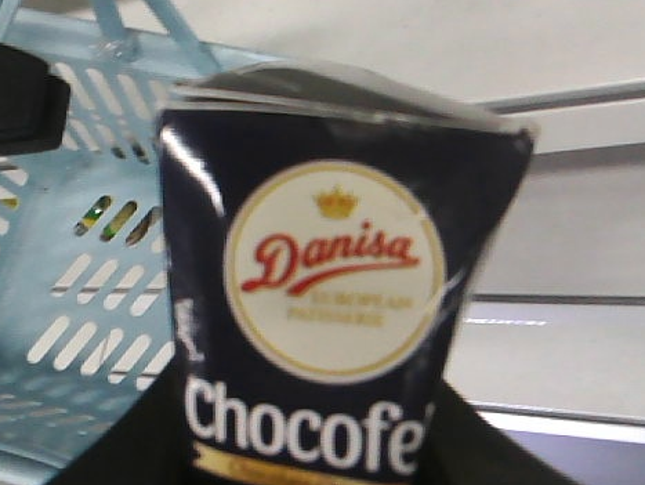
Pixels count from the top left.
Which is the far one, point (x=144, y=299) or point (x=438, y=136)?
point (x=144, y=299)
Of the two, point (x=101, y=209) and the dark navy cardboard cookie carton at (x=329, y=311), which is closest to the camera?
the dark navy cardboard cookie carton at (x=329, y=311)
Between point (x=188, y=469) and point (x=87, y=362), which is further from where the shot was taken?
point (x=87, y=362)
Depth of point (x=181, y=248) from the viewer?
75mm
